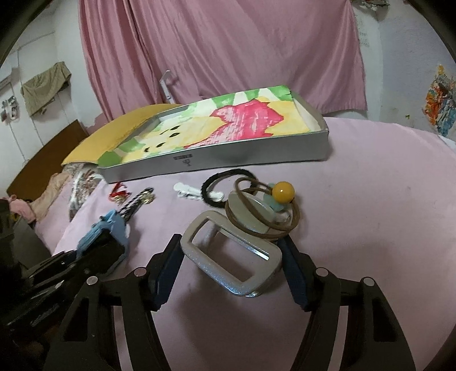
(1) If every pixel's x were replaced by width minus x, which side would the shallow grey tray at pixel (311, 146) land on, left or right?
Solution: left
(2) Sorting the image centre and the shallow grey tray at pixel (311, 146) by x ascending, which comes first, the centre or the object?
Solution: the centre
